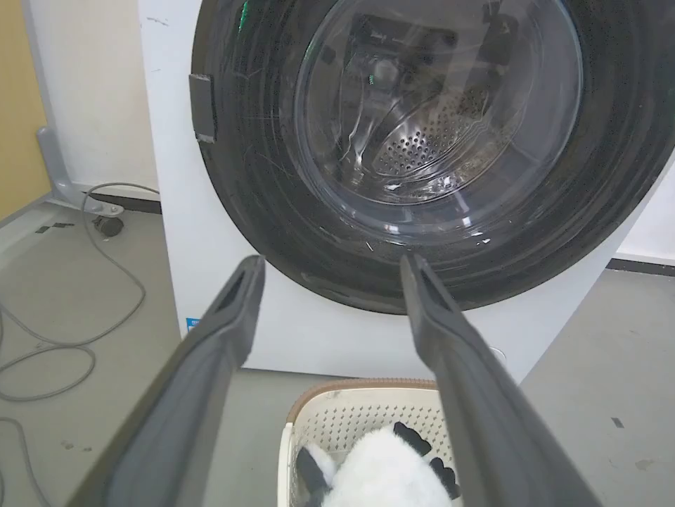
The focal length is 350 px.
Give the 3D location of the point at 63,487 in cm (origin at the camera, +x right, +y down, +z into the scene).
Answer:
(-37.4, 32.0, 45.6)

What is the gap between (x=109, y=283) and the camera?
2.566 feet

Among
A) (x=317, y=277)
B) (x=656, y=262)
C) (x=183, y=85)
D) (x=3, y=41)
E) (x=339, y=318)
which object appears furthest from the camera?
(x=656, y=262)

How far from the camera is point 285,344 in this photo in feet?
1.88

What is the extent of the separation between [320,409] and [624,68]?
517mm

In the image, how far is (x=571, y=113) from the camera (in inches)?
14.63

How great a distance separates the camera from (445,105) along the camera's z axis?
1.326 feet

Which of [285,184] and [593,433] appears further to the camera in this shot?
[593,433]

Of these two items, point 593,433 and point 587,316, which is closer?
point 593,433

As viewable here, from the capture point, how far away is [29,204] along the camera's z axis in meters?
0.84

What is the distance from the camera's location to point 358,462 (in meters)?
0.44

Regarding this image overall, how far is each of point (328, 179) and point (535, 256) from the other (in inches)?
10.95

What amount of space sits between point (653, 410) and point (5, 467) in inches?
45.21

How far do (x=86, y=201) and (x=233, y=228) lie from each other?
75.5cm

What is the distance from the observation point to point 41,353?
61.8 centimetres

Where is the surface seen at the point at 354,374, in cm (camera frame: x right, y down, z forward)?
(3.0, 21.7, 62.0)

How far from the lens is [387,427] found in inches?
18.75

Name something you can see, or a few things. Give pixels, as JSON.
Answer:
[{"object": "washing machine", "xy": [172, 230]}]
